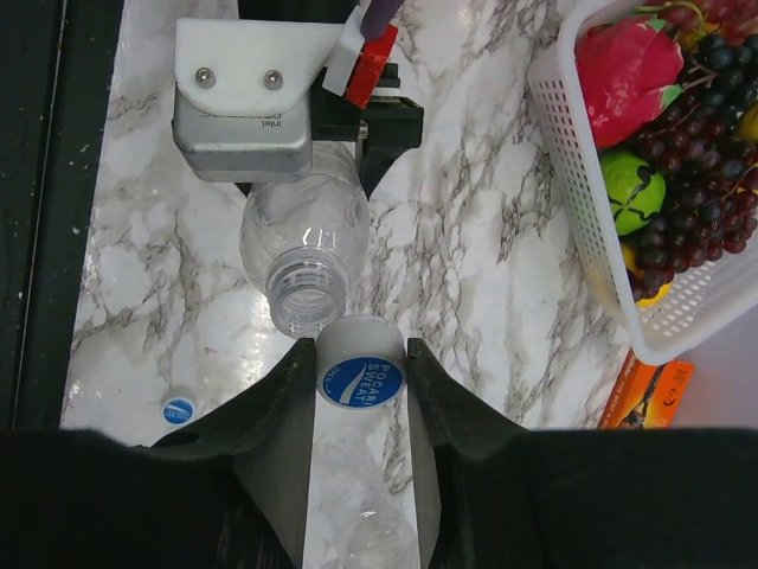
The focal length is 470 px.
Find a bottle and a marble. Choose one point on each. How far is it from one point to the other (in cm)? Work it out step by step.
Bottle: at (303, 236), depth: about 17.8 cm
Marble: at (469, 225), depth: about 47.3 cm
Difference in the image plane: about 12.6 cm
Depth difference = 47.3 - 17.8 = 29.5 cm
Straight-line distance = sqrt(difference in the image plane^2 + depth difference^2) = sqrt(12.6^2 + 29.5^2) = 32.1 cm
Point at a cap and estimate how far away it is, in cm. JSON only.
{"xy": [359, 349], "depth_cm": 13.4}
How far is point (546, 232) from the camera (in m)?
0.505
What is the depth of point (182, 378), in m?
0.422
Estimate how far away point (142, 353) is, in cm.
40.5
